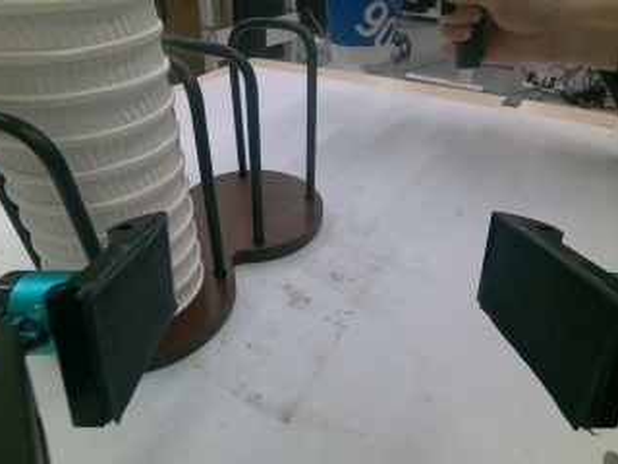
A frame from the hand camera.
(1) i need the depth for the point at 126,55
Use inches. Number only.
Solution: 5.8
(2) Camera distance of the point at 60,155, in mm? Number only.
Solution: 138
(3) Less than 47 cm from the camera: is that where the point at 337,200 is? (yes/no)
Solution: yes
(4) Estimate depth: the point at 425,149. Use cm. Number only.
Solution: 42.0
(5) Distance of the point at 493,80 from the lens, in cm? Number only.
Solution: 270.0
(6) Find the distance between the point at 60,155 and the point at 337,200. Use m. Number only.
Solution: 0.228
